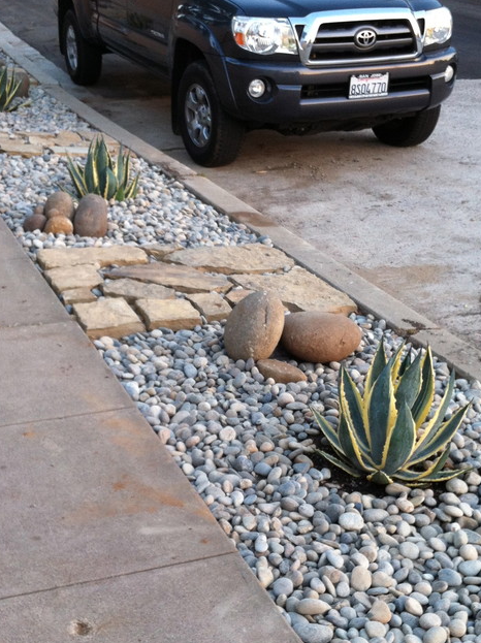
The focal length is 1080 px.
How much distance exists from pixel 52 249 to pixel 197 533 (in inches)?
125

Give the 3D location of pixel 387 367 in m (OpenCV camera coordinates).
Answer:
(0.55, 0.17, 4.02)

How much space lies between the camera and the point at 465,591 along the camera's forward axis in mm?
3467

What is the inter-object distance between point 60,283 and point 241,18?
3.18m

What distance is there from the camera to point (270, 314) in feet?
16.6

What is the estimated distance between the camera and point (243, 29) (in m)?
8.08

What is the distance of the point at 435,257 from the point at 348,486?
3.10m

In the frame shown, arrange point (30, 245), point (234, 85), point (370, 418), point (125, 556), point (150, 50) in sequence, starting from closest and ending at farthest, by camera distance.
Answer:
point (125, 556), point (370, 418), point (30, 245), point (234, 85), point (150, 50)

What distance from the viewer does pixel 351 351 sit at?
5.17 m

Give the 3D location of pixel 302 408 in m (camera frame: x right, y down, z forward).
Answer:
(0.27, 0.38, 4.69)

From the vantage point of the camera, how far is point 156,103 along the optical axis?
1149 centimetres

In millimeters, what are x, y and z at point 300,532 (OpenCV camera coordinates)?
(213, 742, 3776)

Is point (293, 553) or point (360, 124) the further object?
point (360, 124)

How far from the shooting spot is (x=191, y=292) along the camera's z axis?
19.5ft

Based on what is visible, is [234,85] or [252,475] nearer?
[252,475]

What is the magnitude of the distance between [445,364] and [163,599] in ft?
7.63

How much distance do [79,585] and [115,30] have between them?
8.18m

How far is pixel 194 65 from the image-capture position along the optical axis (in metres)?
8.73

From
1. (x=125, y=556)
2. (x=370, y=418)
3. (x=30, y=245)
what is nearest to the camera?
(x=125, y=556)

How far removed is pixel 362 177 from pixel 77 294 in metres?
3.71

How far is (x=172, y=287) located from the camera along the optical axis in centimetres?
595

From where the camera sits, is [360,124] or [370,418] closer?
[370,418]

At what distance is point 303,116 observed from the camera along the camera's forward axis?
8149 mm
